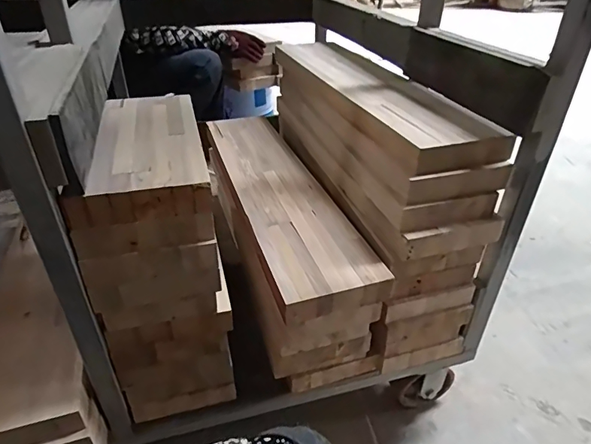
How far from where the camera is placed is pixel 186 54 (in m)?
1.406

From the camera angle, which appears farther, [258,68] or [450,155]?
[258,68]

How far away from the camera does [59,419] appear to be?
1.669 ft

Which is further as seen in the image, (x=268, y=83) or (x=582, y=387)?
(x=268, y=83)

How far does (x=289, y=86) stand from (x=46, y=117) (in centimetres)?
70.8

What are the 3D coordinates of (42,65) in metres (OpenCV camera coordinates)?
(-0.321, -0.198, 0.536)

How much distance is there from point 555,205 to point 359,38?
3.678 ft

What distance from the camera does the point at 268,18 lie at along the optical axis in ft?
4.090

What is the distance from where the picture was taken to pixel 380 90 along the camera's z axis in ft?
2.380

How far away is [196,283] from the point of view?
0.508m

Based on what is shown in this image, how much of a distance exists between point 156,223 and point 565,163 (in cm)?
199.7

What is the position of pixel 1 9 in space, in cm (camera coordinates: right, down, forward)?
(-69.5, -50.1, 99.7)

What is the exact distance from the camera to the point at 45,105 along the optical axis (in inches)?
14.60

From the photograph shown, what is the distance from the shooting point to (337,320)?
22.13 inches

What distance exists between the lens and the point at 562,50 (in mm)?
480

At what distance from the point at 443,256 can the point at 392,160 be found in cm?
15.6

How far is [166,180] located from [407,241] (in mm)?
316

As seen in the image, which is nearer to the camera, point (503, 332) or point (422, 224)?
point (422, 224)

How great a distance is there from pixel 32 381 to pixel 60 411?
0.075m

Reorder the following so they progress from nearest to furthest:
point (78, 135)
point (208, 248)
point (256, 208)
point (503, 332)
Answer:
point (78, 135) → point (208, 248) → point (256, 208) → point (503, 332)

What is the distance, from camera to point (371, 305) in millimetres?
565

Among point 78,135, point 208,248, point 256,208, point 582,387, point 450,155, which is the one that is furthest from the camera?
point 582,387

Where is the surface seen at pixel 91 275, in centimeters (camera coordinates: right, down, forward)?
(-22.4, 5.8, 46.4)
